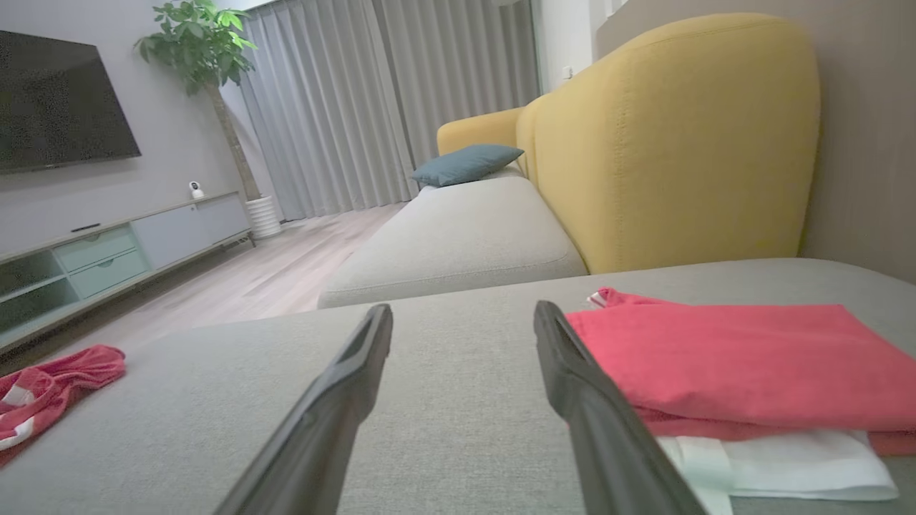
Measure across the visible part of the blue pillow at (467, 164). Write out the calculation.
Real size ≈ 53.0 cm
Edges: (419, 181), (516, 148)
Size in pixels = √((516 - 419)² + (181 - 148)²) = 102 px
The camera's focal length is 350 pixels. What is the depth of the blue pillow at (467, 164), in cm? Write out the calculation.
Distance from the camera = focal length · real size / size in pixels = 350 · 53.0 / 102 = 181.9 cm
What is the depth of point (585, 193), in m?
0.657
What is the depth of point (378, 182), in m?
3.878
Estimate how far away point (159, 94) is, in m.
2.666
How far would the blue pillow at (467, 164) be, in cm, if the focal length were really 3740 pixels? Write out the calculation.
Distance from the camera = focal length · real size / size in pixels = 3740 · 53.0 / 102 = 1943.3 cm
